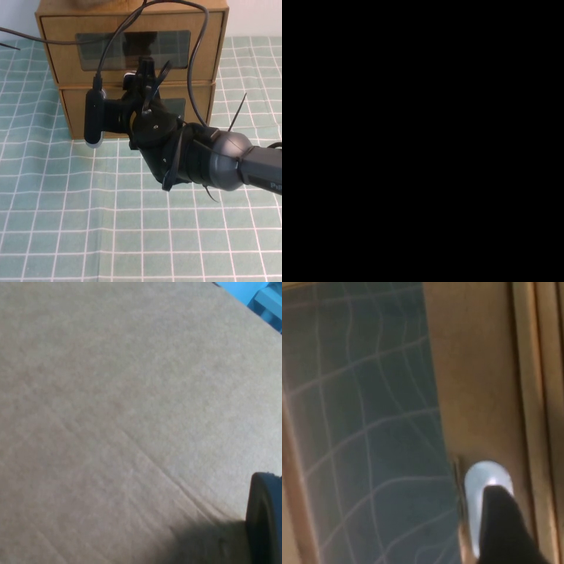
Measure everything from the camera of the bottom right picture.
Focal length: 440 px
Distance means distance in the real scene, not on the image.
From the spot at pixel (543, 473) to the spot at pixel (534, 439) it is 1 cm.
The spot at pixel (476, 487) is at a depth of 13 cm.
The depth of the spot at pixel (519, 514) is 9 cm.
The range from the camera to the spot at pixel (497, 476) is 13 cm.
The camera sees the spot at pixel (530, 448) at a depth of 13 cm.
A string stretched from the spot at pixel (476, 487) to the spot at pixel (530, 448) would measure 2 cm.
The spot at pixel (538, 463) lies at roughly 13 cm from the camera.
The depth at the spot at pixel (543, 473) is 13 cm.
